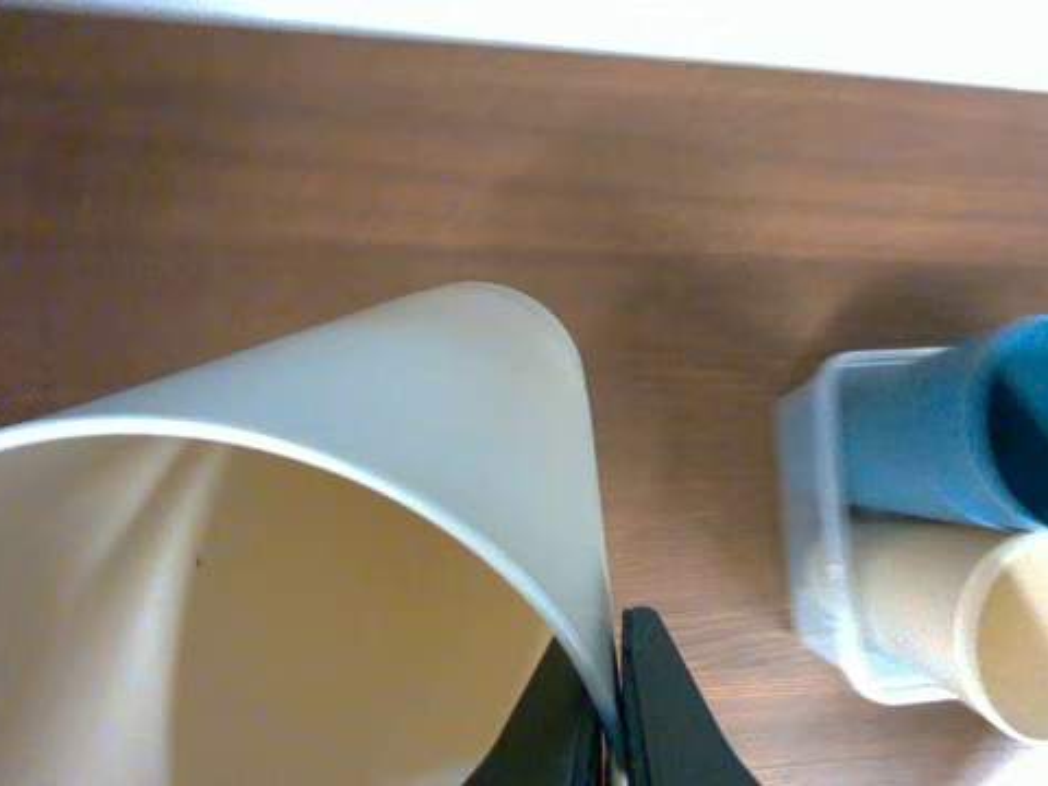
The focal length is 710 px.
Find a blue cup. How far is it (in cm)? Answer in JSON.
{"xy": [953, 446], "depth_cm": 29.1}
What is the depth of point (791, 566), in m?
0.459
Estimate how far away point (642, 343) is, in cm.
46.6
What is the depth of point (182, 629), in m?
0.118
